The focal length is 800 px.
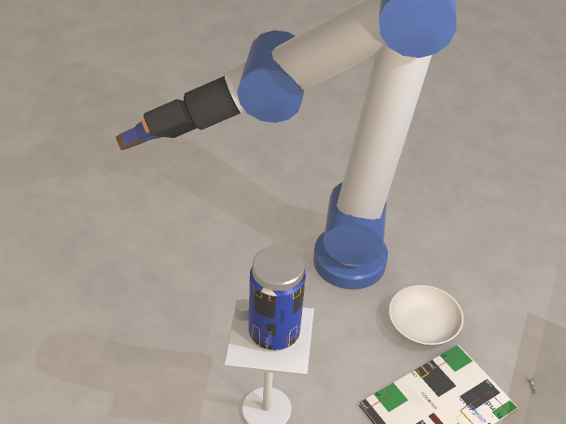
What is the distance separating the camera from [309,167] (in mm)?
1621

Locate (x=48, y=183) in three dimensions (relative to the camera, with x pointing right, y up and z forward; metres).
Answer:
(-0.450, 0.055, 1.553)

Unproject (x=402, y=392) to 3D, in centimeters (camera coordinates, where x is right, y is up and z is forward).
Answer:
(18.7, -28.4, 123.8)

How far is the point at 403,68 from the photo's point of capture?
3.586 feet

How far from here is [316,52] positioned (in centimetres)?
115.1

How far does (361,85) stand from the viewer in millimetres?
1832

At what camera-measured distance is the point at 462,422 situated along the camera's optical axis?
120.4cm

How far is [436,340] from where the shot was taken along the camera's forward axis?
1.31 m

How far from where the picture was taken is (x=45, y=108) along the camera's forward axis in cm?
171.5

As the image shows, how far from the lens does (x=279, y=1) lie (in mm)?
2077

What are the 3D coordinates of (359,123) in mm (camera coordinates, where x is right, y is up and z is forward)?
(117, 135, 1208)

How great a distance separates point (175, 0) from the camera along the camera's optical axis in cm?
205.3

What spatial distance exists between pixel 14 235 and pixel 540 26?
1408 millimetres
